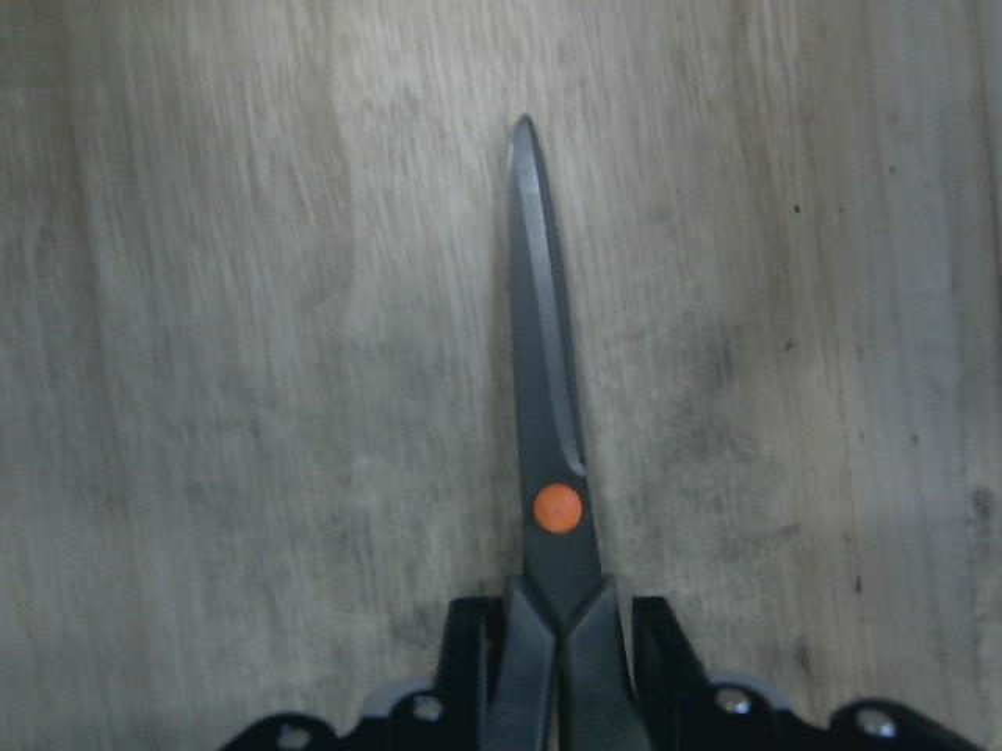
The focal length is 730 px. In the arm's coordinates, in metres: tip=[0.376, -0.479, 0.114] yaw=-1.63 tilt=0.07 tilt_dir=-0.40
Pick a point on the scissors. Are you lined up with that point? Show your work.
Scissors: pixel (537, 650)
Spot straight below the gripper: (558, 639)
Error right in the picture ≈ -0.005 m
Error up in the picture ≈ 0.003 m
Picture right, in the arm's axes = (cos(yaw), sin(yaw)) = (cos(-1.63), sin(-1.63)) = (-0.059, -0.998)
Picture up, in the arm's axes = (-sin(yaw), cos(yaw)) = (0.998, -0.059)
Move = error right × picture right + error up × picture up = -0.005 × (-0.059, -0.998) + 0.003 × (0.998, -0.059) = (0.003, 0.005) m
New position = tip + move = (0.376, -0.479) + (0.003, 0.005) = (0.379, -0.474) m
Length of the move = √(0.003² + 0.005²) = 0.006 m
Lined up (within 0.02 m)? 0.006 < 0.02, so yes
